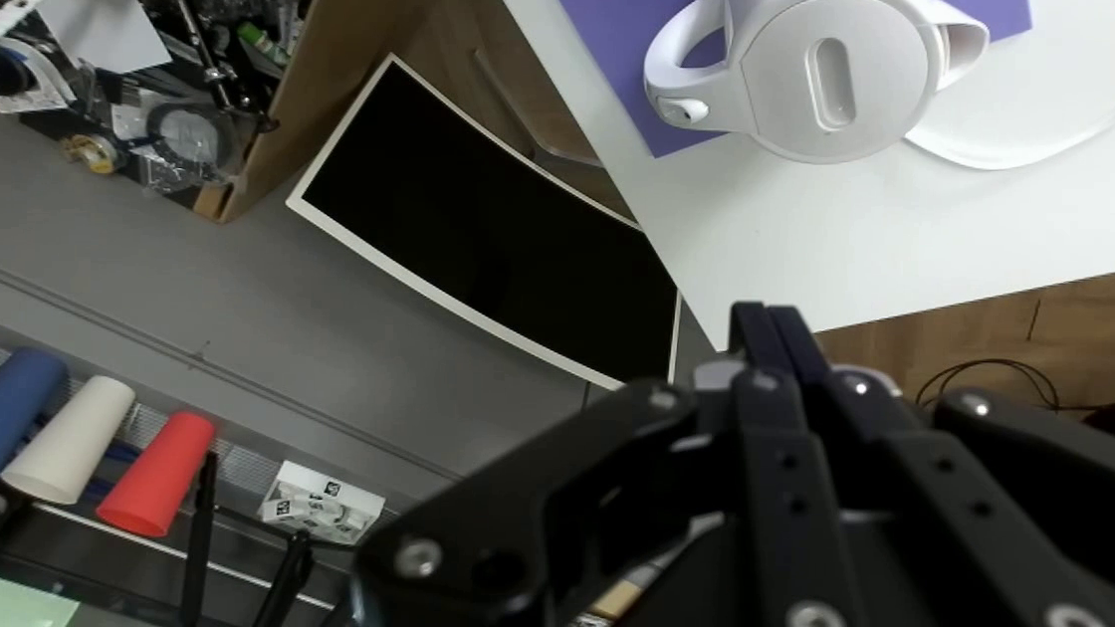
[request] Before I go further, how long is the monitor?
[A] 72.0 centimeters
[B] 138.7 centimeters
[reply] [A]
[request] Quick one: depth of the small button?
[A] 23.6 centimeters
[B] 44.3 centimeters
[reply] [B]
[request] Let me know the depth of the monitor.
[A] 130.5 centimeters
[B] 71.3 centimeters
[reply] [A]
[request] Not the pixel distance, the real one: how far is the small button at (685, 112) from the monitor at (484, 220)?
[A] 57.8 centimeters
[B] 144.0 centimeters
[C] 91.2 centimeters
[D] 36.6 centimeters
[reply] [C]
